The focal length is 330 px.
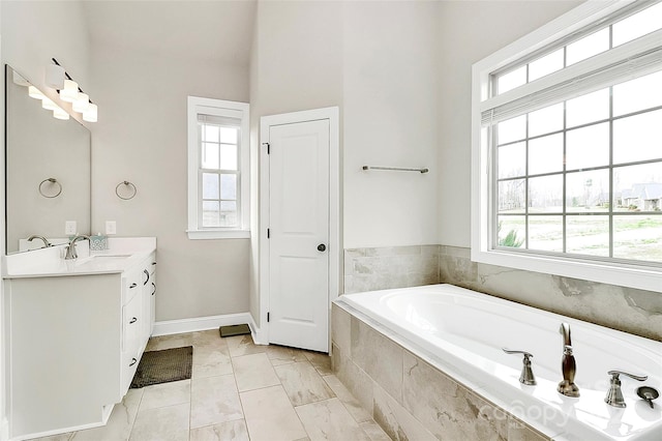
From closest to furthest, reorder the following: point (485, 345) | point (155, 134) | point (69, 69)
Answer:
1. point (485, 345)
2. point (69, 69)
3. point (155, 134)

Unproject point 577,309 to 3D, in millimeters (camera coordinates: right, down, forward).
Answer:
(1451, 520, 1956)

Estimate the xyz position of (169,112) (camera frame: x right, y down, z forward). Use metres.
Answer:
(-1.64, -1.09, 3.37)

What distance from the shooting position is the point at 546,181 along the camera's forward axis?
2.28m

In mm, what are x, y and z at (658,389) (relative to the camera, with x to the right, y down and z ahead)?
(1265, 654, 1285)

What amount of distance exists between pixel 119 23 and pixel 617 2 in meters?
3.77

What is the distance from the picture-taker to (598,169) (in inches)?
77.4

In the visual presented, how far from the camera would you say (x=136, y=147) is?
326cm

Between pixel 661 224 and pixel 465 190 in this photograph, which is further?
pixel 465 190

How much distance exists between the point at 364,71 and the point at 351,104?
0.31 meters

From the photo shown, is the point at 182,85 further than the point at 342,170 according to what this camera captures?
Yes

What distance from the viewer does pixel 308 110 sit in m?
2.83

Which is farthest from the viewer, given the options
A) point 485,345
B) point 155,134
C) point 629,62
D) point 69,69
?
point 155,134

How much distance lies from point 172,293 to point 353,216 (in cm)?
207

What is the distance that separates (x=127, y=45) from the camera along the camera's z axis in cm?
321

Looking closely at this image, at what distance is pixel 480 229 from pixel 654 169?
1077 mm

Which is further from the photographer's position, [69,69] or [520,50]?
[69,69]

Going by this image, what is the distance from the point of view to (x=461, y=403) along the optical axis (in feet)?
4.28

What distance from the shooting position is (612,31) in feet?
6.16

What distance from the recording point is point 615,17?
1833 mm

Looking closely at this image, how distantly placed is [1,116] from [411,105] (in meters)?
2.76

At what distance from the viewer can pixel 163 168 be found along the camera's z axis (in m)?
3.35

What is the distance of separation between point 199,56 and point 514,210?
10.9 feet
